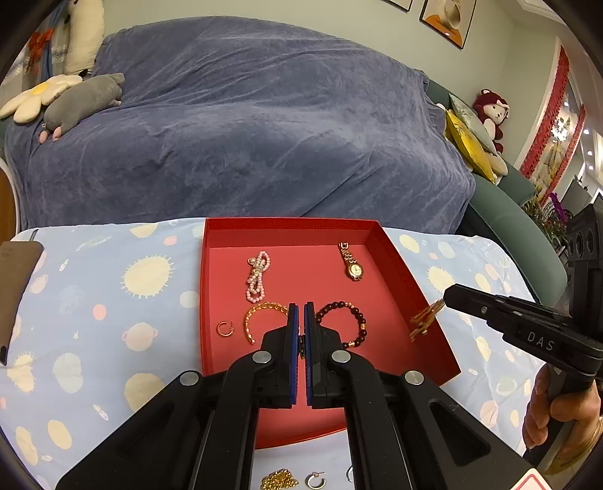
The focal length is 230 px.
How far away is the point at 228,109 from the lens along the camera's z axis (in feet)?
2.348

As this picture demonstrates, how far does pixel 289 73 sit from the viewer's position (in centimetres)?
83.8

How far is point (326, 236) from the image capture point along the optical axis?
1.082 feet

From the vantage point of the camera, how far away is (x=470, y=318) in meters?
0.307

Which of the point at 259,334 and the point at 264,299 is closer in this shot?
the point at 259,334

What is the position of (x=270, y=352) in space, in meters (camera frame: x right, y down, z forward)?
(-0.013, 0.039, 0.086)

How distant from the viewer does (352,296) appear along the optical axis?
0.291m

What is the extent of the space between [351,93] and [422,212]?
69.2 cm

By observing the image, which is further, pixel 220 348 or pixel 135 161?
pixel 135 161

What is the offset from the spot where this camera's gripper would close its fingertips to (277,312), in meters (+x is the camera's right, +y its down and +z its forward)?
(-0.027, 0.030, 0.121)

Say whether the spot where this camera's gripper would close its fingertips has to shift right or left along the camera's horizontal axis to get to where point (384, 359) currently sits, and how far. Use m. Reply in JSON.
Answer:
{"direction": "right", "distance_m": 0.093}

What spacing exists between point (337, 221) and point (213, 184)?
513 mm

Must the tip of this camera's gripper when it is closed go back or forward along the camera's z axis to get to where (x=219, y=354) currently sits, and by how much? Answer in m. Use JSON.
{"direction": "forward", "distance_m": 0.071}

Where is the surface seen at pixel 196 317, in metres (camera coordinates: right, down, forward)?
(-0.111, 0.067, 0.221)

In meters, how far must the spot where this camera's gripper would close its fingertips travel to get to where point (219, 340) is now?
0.128

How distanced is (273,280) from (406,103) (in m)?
1.356

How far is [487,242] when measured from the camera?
0.523 meters

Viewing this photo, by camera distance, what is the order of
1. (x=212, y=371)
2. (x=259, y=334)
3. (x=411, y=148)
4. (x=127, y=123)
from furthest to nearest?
(x=411, y=148), (x=127, y=123), (x=259, y=334), (x=212, y=371)

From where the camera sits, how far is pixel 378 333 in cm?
25.9

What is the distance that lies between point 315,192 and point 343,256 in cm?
48.5

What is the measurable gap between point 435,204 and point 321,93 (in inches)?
29.04

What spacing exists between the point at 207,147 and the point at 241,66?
53.0 cm

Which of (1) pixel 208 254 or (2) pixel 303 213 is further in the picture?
(2) pixel 303 213

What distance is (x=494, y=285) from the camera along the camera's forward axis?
0.393m

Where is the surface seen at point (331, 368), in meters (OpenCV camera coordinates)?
(0.010, 0.041, 0.076)

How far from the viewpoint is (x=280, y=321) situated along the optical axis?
24.4 cm

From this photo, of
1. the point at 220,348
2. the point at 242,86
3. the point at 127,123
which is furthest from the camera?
the point at 242,86
